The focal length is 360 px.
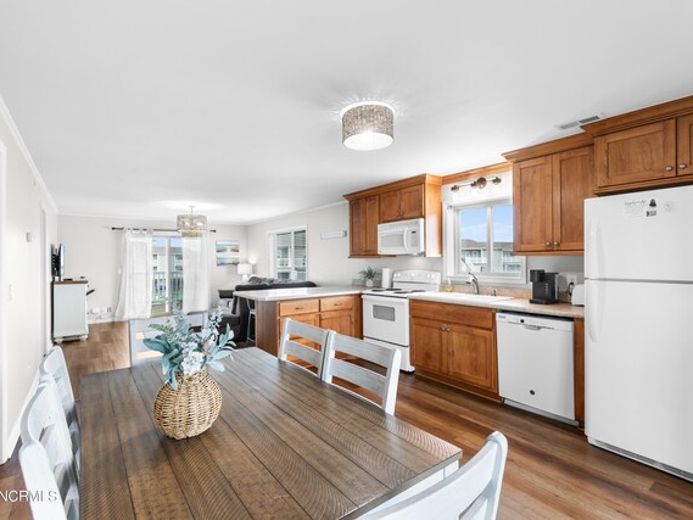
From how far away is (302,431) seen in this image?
3.66 feet

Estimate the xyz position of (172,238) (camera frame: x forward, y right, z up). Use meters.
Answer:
(7.94, -3.89, 0.49)

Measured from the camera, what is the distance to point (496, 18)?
148cm

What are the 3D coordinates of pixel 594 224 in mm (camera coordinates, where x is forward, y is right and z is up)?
(2447, 1660, 236)

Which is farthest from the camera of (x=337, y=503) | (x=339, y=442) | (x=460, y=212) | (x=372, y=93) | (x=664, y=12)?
(x=460, y=212)

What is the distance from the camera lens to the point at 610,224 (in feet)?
7.81

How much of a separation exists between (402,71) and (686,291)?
2020 mm

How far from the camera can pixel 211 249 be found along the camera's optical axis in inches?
337

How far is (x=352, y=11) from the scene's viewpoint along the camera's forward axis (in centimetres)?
142

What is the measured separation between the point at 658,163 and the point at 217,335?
9.20 feet

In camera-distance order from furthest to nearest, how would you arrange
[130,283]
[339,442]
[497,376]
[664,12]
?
[130,283] > [497,376] > [664,12] > [339,442]

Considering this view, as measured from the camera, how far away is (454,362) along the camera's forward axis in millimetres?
3497

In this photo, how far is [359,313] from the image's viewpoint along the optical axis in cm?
454

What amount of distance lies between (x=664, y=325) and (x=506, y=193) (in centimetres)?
193

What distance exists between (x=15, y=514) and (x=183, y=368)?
5.63 ft

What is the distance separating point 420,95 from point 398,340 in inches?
104

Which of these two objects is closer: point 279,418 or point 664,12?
point 279,418

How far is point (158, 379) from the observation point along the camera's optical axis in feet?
5.25

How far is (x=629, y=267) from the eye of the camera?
7.55ft

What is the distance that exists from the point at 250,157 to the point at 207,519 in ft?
10.2

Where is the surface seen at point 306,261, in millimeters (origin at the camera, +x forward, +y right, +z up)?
(6879, -776, -24)

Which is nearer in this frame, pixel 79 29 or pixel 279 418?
pixel 279 418

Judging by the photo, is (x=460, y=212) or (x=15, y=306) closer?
(x=15, y=306)
